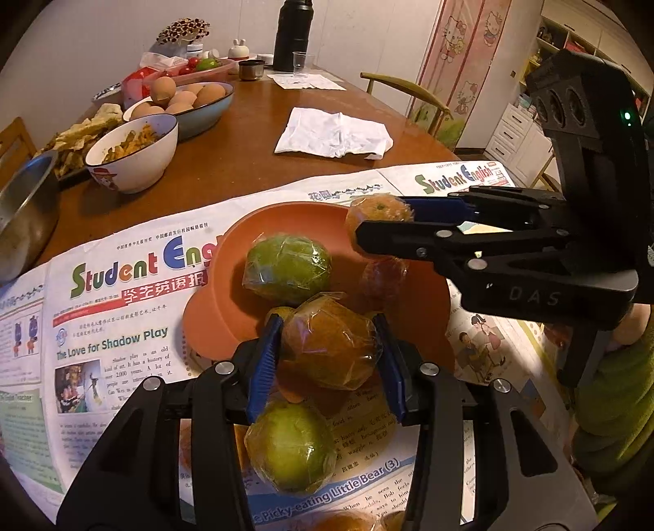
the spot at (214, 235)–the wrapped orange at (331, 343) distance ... 141 mm
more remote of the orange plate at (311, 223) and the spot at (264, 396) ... The orange plate at (311, 223)
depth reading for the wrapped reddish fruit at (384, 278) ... 152 mm
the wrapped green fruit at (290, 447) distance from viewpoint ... 84 mm
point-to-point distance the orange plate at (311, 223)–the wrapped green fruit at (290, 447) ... 153 mm
